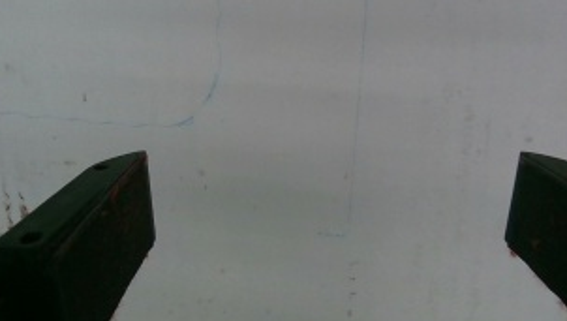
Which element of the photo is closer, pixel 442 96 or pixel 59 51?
pixel 442 96

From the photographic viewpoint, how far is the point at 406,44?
194 millimetres

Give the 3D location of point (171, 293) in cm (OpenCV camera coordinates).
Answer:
(-6.7, 8.0, 24.7)

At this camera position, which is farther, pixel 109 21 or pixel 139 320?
pixel 139 320

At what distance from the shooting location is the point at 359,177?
213 millimetres

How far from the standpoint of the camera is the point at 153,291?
249mm

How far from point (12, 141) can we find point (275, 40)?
16.7cm

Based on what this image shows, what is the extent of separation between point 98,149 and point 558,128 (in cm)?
24.1

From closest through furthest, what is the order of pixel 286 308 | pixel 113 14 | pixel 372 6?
pixel 372 6 → pixel 113 14 → pixel 286 308

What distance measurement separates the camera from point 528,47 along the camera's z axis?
0.609 feet

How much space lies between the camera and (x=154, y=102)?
22.1 centimetres

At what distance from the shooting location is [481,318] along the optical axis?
0.220 metres

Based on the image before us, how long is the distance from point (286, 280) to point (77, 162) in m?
0.138

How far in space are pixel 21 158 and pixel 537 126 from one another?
0.282m

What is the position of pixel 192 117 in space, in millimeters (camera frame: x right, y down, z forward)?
(-49, -23, 220)

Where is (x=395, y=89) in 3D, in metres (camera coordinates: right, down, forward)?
(0.055, -0.035, 0.200)

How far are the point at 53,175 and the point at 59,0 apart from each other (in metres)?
0.099

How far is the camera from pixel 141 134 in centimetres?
22.7

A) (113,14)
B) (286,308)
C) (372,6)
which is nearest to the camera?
(372,6)

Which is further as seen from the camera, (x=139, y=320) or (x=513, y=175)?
(x=139, y=320)

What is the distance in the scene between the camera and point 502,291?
215mm

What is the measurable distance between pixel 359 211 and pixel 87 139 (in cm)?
15.7

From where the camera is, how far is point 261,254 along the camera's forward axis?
232 mm
